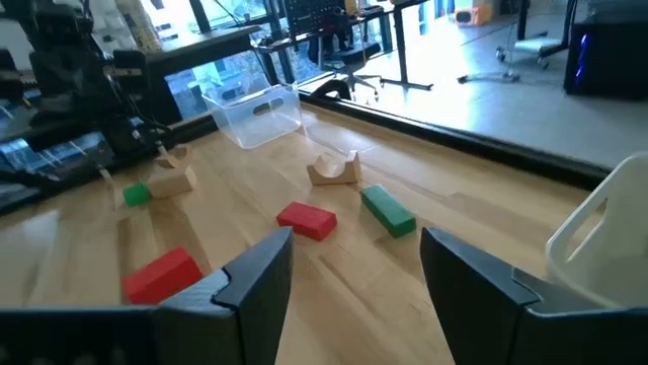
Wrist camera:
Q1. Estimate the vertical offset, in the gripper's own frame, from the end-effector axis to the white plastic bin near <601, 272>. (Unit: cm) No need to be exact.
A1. down: 9

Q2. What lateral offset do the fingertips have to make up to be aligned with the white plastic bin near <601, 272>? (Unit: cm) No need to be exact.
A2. right: 18

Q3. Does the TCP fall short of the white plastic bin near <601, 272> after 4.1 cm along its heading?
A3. yes

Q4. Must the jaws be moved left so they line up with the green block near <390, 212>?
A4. no

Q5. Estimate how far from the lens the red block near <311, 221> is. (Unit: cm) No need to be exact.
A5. 34

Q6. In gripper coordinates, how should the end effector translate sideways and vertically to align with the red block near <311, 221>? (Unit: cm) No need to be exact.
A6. left: 3, down: 10

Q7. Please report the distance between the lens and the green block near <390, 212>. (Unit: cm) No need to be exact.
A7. 33

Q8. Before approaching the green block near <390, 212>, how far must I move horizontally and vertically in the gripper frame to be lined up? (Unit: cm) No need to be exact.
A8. right: 5, down: 9

